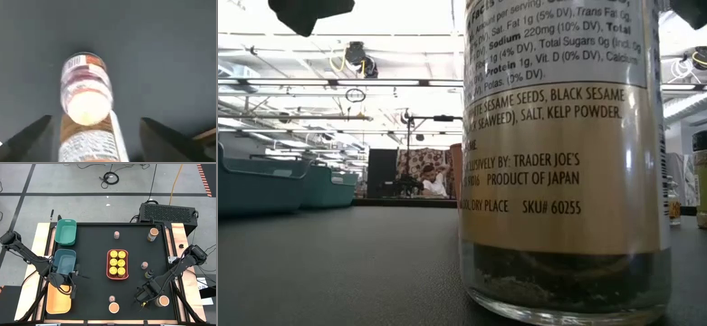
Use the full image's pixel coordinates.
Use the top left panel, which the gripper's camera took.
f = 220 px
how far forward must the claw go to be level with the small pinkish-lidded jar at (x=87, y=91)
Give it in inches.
1.9 in more.
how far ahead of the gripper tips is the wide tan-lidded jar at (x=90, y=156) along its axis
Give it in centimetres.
About 2.3 cm along the axis.
